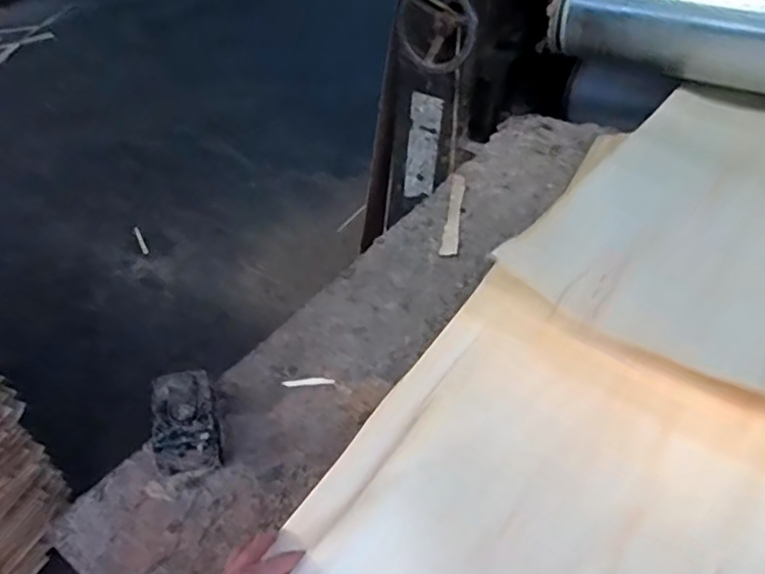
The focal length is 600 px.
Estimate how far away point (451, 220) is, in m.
1.060
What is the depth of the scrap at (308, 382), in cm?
79.8
